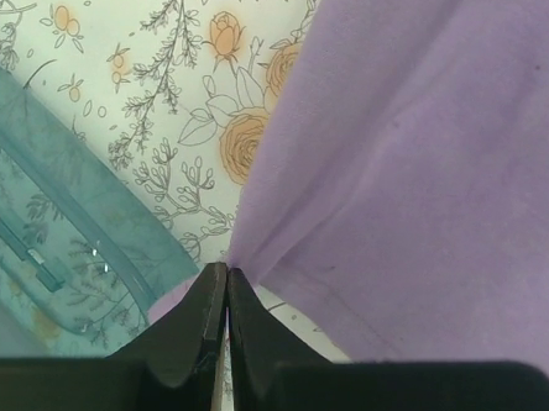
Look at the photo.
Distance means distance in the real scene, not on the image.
The distance separating the point at [198, 249] and the point at [471, 304] is roughly 5.4 inches.
The point at [489, 111] and the point at [335, 306] are 4.3 inches apart.
The distance from the camera to the point at [335, 306] is 9.3 inches.
The range from the camera to the point at [198, 249] is 10.5 inches.
The point at [147, 78] has a depth from the camera of 9.9 inches.
The distance of the point at [147, 78] from the point at [472, 242] is about 6.9 inches.
